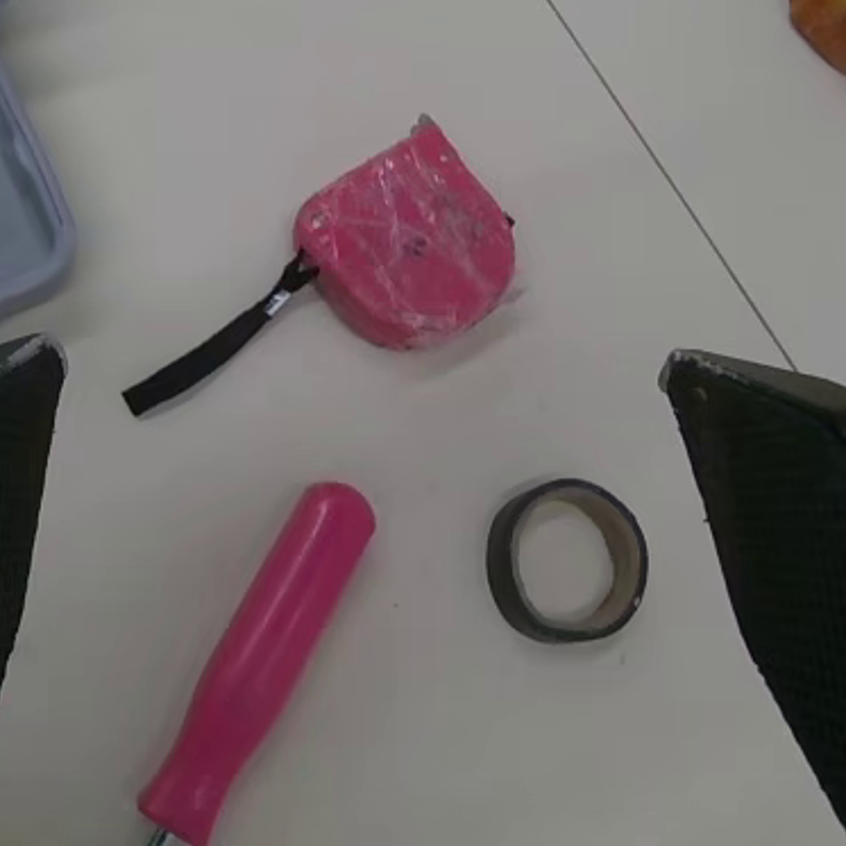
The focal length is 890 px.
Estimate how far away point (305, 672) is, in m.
0.219
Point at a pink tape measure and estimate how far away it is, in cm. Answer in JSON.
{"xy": [404, 243], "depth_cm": 25.5}
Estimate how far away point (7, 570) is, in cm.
8.2
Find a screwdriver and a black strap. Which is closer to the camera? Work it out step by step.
Screwdriver: at (259, 658), depth: about 20.7 cm
Black strap: at (193, 368), depth: about 24.2 cm
Comparison: 20.7 < 24.2
Closer: screwdriver
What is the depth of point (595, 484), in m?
0.253
